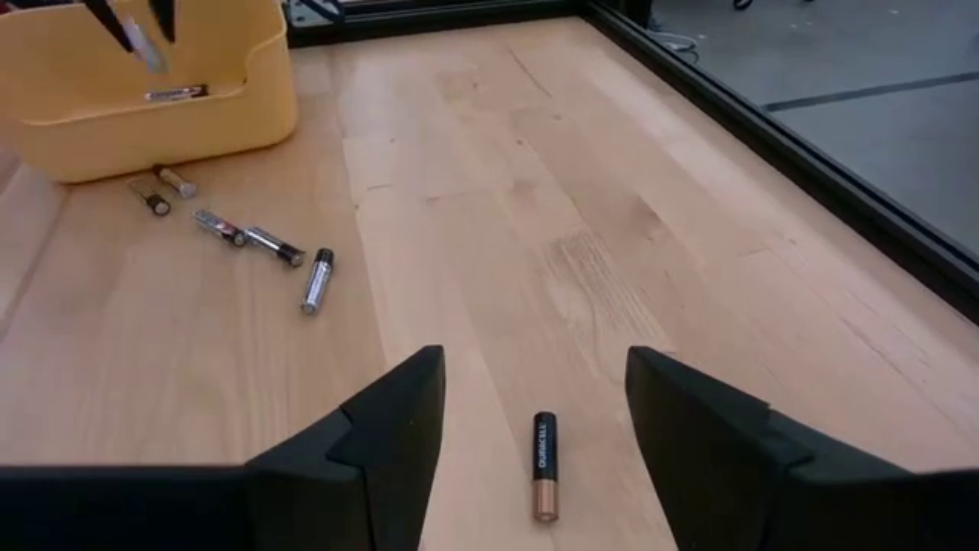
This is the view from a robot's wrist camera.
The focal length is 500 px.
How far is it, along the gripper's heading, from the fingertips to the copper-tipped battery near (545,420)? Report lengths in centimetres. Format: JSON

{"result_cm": 8.7}

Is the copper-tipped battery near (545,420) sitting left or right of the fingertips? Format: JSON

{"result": "right"}

